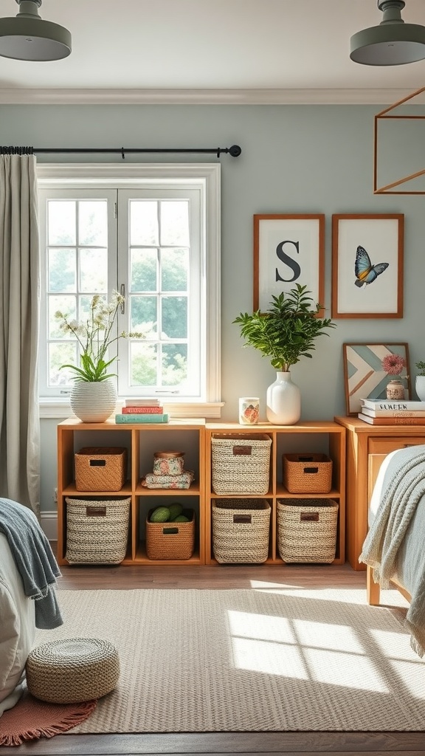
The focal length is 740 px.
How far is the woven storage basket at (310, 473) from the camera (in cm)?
407.8
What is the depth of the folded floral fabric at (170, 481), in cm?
407.4
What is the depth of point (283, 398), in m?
4.145
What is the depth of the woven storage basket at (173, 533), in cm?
404.7
